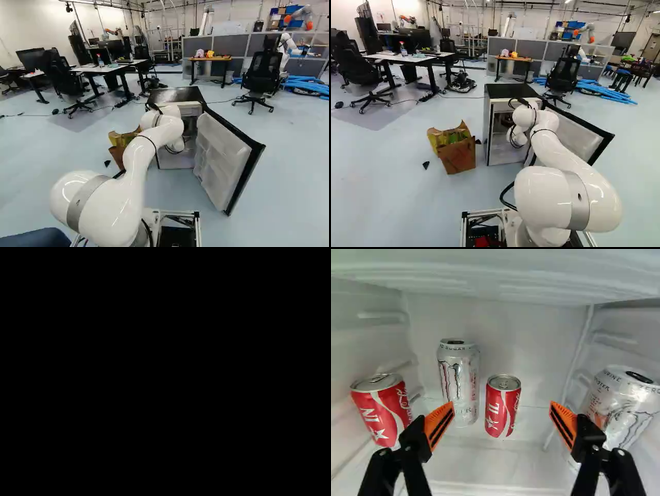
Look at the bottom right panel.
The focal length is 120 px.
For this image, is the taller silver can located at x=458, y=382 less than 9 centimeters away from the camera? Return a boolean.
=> False
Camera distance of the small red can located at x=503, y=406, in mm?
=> 187 millimeters.
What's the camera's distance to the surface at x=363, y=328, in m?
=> 0.168 meters.
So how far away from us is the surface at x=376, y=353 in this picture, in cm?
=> 19.1 centimeters.
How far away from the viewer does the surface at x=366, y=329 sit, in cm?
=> 17.3 centimeters.
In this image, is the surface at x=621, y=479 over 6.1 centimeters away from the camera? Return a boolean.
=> True
